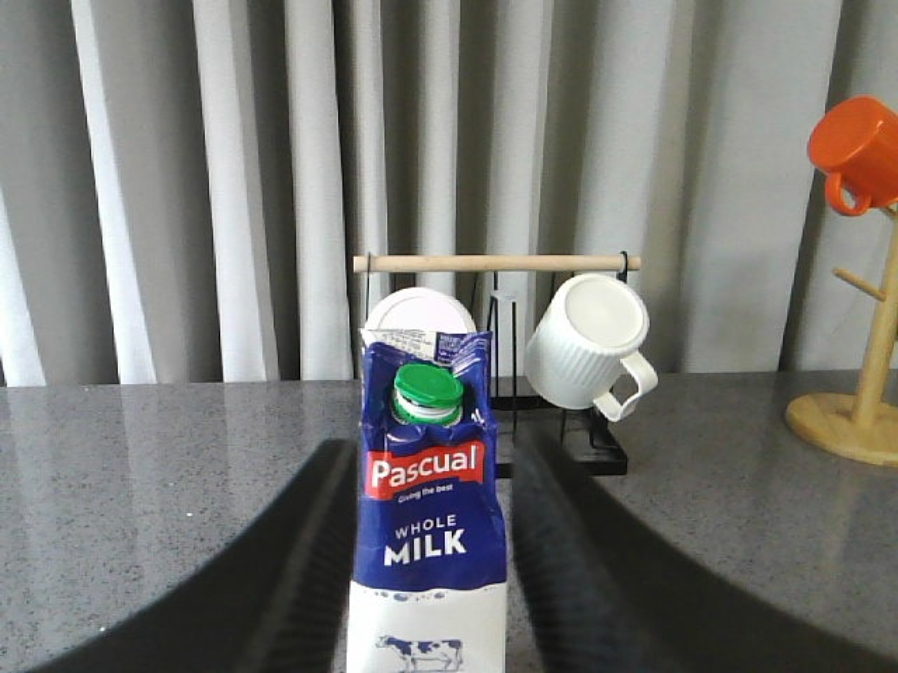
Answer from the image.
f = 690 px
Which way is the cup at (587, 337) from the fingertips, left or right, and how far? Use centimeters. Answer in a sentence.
In the left-right direction, the cup at (587, 337) is displaced from the claw by 11.1 centimeters to the right.

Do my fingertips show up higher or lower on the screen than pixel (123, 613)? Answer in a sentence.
The fingertips are higher in the 2D image.

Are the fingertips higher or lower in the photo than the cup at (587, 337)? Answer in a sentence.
In the photo, the fingertips appear lower than the cup at (587, 337).

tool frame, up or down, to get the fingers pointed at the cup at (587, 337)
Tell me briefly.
Go down.

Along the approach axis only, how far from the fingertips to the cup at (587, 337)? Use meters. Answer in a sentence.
Counting only the direction the gripper points, the cup at (587, 337) is ahead of the jaw tips by 0.386 meters.

